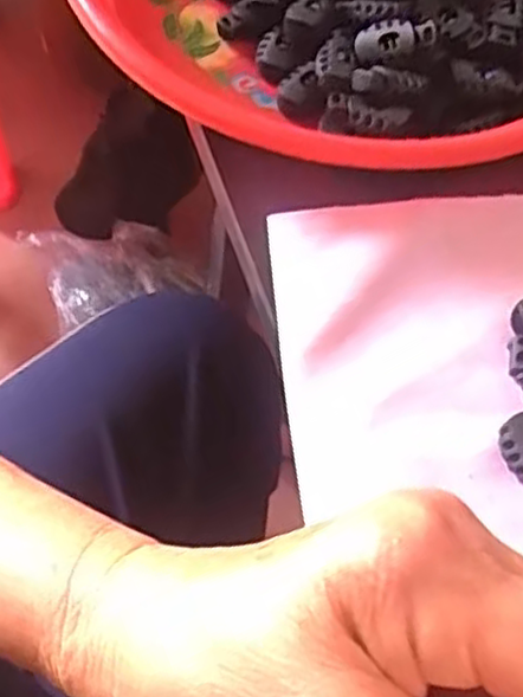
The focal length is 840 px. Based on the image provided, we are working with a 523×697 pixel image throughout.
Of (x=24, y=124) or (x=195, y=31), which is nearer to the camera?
(x=195, y=31)

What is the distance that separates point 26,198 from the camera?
4.253ft

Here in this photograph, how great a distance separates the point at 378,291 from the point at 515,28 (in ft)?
0.369

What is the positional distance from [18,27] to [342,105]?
1182 mm

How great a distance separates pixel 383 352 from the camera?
0.282 metres

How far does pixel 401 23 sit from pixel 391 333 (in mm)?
114

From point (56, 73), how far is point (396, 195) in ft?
3.344

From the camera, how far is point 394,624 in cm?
16.8

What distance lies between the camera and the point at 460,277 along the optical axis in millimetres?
297

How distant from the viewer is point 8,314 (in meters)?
1.092

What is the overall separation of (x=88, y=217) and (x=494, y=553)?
86.6cm

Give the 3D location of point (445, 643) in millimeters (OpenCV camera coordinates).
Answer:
(36, 59, 168)

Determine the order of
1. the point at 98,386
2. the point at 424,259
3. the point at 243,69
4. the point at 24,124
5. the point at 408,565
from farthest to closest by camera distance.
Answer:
the point at 24,124
the point at 98,386
the point at 243,69
the point at 424,259
the point at 408,565

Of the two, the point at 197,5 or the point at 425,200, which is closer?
the point at 425,200

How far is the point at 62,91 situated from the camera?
118.9 cm

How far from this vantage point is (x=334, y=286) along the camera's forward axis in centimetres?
28.9

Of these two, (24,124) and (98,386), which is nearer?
(98,386)

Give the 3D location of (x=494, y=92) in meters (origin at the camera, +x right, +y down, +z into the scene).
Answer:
(0.084, -0.093, 0.312)

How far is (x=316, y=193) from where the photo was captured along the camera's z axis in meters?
0.298

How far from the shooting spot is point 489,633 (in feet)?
0.552

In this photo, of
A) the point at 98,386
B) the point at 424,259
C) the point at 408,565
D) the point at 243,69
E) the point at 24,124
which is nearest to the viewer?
the point at 408,565

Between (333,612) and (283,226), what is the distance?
159mm

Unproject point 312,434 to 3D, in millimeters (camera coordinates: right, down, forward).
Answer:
(16, 28, 270)
